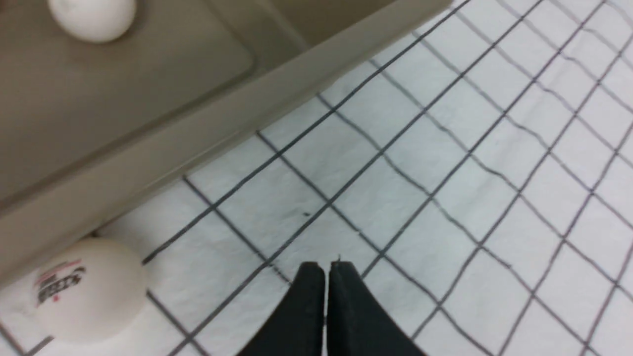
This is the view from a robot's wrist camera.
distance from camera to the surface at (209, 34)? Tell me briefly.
Somewhere near 11.0 inches.

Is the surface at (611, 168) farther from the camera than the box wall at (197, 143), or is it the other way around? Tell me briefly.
the surface at (611, 168)

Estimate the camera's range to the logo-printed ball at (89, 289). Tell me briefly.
About 7.0 inches from the camera.

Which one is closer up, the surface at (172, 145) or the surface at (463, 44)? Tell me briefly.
The surface at (172, 145), I think.

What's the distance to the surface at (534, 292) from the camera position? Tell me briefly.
10.5 inches.

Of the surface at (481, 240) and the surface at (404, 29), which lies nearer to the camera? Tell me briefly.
The surface at (404, 29), by the look of it.

